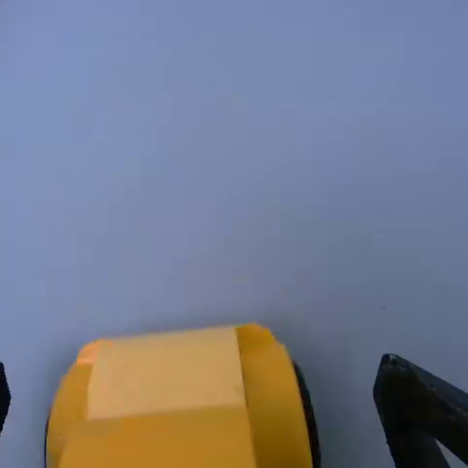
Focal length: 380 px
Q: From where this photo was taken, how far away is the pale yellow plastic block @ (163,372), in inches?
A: around 3.3 inches
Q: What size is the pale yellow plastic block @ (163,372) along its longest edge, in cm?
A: around 3.3 centimeters
